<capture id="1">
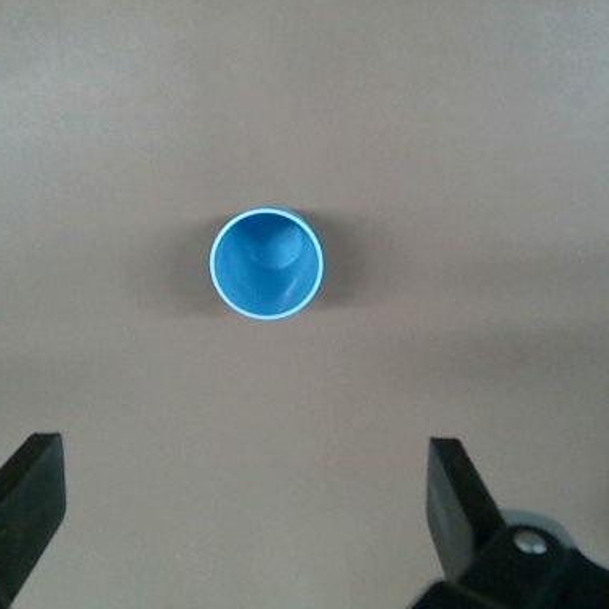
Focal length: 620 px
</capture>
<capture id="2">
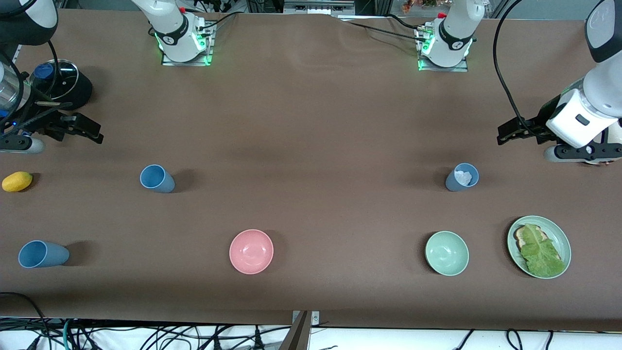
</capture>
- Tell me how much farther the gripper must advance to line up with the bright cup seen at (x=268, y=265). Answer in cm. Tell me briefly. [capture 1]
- 37.5 cm.
